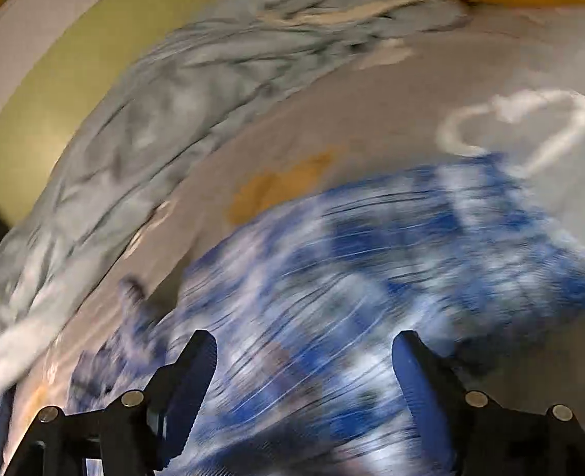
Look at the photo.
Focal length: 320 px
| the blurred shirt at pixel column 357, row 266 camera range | 15.3 cm |
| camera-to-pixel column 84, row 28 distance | 62.2 cm |
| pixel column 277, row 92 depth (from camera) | 59.2 cm |
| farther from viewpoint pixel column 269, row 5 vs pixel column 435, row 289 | Pixel column 269, row 5 |
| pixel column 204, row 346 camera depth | 10.3 cm |
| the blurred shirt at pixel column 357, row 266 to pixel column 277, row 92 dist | 53.9 cm |
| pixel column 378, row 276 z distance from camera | 14.6 cm |
